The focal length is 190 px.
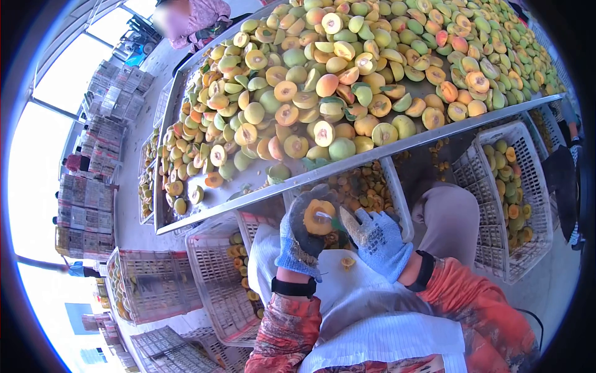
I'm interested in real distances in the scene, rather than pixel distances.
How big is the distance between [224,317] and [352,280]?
2.125 feet

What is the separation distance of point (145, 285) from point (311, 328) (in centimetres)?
77.7

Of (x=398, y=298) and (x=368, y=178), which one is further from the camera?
(x=368, y=178)

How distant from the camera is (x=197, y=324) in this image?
3.513 feet

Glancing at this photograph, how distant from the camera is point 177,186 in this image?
2.102ft

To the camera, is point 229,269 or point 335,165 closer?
point 335,165

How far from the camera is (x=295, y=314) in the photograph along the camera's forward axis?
250mm

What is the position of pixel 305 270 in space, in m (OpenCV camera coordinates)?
(0.007, 0.117, 0.267)

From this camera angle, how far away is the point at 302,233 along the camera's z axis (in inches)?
11.20

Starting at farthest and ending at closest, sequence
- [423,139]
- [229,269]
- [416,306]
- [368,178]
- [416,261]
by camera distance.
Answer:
[229,269] → [368,178] → [423,139] → [416,306] → [416,261]

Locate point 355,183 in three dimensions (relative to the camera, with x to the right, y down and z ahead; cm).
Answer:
(19.2, -2.6, 64.0)

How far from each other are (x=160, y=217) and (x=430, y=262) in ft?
3.115

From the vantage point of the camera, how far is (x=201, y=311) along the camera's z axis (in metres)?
1.076

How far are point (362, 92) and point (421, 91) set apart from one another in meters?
0.192

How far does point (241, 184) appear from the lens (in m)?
0.537

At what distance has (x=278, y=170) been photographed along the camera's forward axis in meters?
0.469

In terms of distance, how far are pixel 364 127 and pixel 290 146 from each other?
18.3 cm

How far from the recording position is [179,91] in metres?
0.906

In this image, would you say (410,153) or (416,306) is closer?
(416,306)

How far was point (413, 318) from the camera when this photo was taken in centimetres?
19.9

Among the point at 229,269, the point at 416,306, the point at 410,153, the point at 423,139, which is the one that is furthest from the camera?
the point at 229,269

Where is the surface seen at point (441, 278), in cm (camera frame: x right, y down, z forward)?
(20.9, 12.8, 20.3)

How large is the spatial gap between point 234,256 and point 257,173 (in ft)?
1.950
